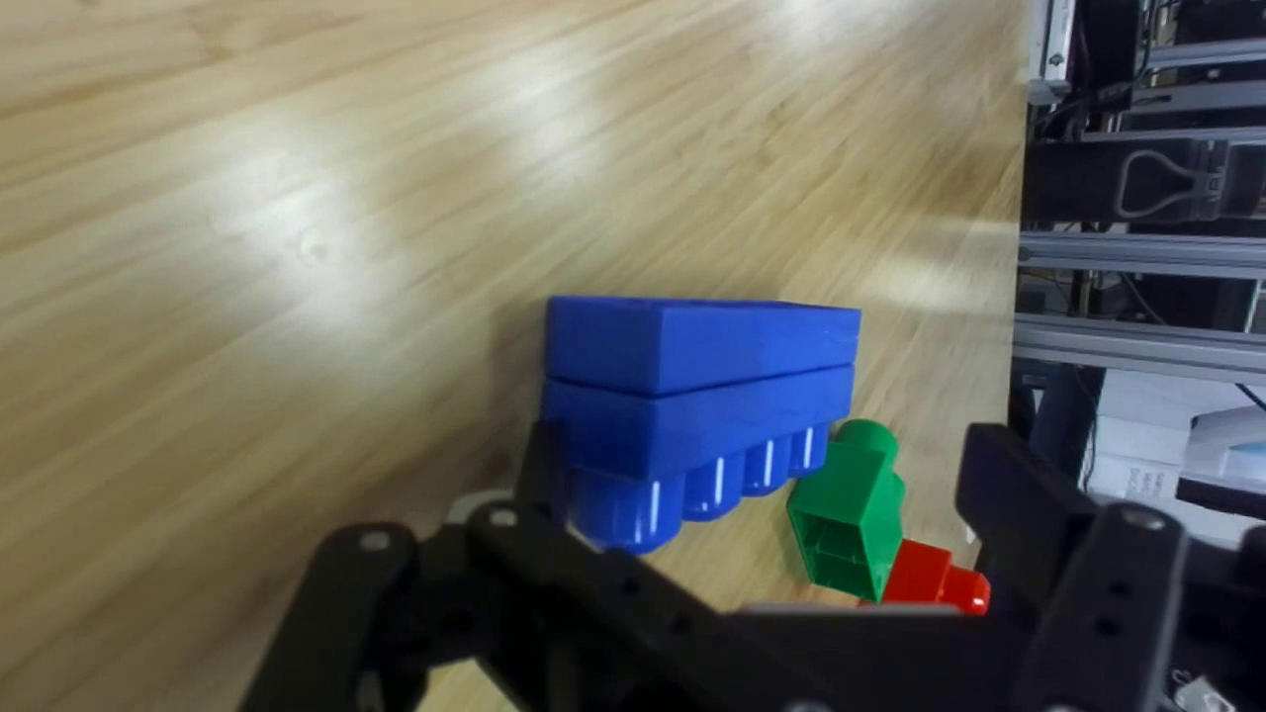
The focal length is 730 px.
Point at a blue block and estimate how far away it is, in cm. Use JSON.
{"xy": [644, 347], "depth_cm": 16.0}
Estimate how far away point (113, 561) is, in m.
0.103
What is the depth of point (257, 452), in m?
0.117
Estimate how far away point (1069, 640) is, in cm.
8.0
